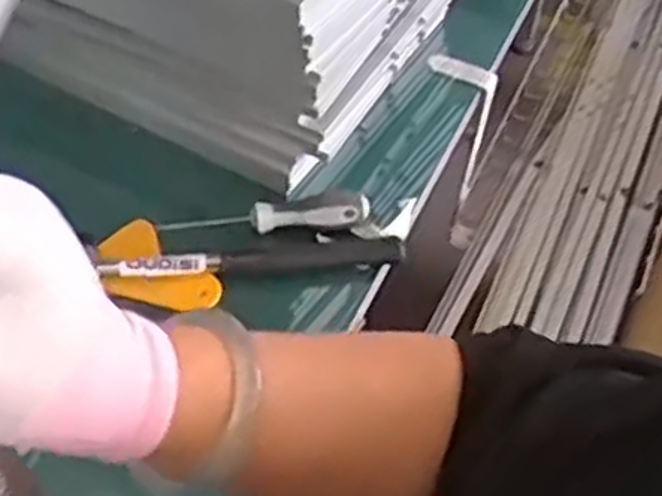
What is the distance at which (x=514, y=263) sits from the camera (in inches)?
45.02

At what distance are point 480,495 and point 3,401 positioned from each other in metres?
0.184

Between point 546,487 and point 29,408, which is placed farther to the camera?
point 546,487

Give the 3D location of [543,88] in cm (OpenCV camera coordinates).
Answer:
(25.1, -19.0, 114.6)

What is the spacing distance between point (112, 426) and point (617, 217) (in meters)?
0.811

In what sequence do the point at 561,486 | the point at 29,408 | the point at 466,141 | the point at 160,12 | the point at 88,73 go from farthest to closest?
the point at 466,141
the point at 88,73
the point at 160,12
the point at 561,486
the point at 29,408

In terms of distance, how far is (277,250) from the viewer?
2.341 ft

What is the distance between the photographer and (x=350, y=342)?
425mm

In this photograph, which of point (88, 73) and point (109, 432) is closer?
point (109, 432)

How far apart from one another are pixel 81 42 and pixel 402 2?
9.97 inches

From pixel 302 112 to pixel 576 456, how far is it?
392 millimetres

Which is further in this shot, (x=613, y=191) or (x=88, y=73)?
(x=613, y=191)

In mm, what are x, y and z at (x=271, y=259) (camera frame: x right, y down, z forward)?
(-45, 8, 714)

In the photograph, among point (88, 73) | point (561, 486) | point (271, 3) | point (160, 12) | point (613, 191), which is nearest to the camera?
point (561, 486)

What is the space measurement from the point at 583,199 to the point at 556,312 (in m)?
0.177

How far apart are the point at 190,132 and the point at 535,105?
55.6 centimetres

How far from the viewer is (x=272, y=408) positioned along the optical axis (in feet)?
1.357

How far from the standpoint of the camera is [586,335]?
115.9 cm

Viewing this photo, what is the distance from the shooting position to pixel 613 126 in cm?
104.0

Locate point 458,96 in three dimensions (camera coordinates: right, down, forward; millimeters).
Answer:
(114, -137, 862)

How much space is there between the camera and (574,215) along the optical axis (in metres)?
1.076

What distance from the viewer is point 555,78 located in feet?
3.707

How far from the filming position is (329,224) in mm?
710
